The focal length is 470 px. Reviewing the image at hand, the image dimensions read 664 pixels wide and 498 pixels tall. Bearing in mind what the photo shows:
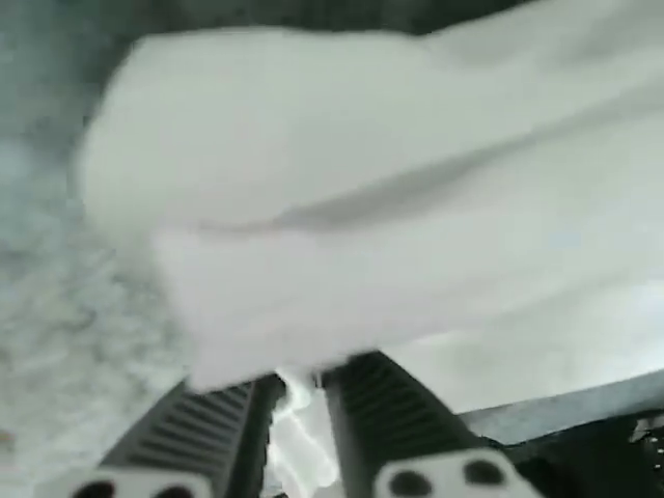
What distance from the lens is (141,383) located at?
0.369 feet

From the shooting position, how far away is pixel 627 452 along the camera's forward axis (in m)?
0.258

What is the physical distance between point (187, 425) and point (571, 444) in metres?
0.246

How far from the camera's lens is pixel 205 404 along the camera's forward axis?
9.3 cm

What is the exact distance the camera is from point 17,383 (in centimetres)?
10.2

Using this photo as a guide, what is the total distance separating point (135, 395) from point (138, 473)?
46 mm

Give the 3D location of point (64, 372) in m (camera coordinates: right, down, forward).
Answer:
(-0.057, 0.027, 0.102)

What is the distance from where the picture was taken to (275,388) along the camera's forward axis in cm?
11.1

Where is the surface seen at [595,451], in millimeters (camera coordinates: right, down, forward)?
(146, 111, 258)

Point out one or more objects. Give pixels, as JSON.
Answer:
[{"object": "white shirt", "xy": [363, 208]}]

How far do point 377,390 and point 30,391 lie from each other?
0.255 ft

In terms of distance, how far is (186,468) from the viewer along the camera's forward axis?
0.254 feet

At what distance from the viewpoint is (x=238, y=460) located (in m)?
0.081

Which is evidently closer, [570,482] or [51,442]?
[51,442]

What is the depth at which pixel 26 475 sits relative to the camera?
0.149 m

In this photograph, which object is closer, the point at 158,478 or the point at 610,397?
the point at 158,478
